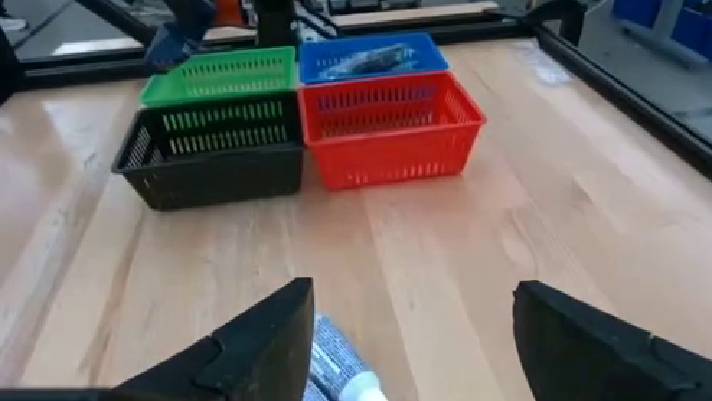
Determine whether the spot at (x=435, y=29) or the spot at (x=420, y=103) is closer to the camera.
The spot at (x=420, y=103)

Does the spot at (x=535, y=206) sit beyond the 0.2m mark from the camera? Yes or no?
Yes

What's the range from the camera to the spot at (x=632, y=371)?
0.063m

